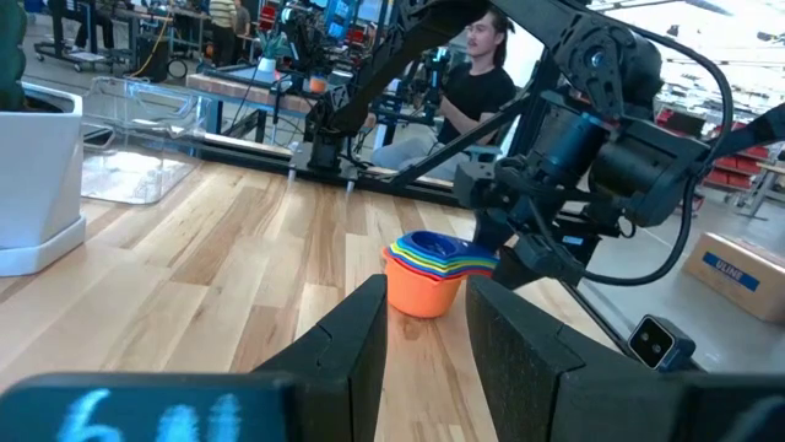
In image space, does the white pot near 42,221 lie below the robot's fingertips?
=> no
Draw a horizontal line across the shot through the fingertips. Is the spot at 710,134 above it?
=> yes
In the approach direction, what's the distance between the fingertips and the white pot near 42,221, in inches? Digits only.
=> 8.5
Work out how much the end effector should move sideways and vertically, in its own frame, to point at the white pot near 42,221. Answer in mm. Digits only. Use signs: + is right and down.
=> -309, 56
